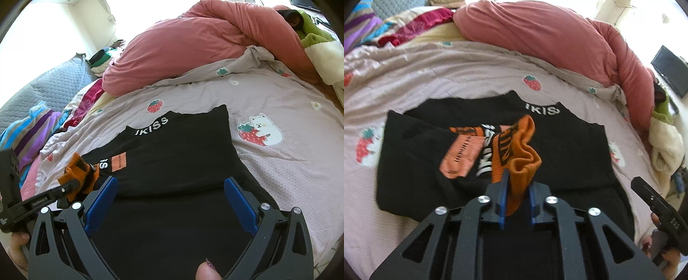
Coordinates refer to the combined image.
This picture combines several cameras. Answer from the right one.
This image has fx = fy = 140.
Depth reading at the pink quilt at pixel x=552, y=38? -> 37.2 cm
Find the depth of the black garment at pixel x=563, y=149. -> 26.1 cm
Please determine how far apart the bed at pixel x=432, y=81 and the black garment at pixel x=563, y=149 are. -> 32.2 cm
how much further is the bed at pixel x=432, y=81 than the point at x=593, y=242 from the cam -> 21.2 cm
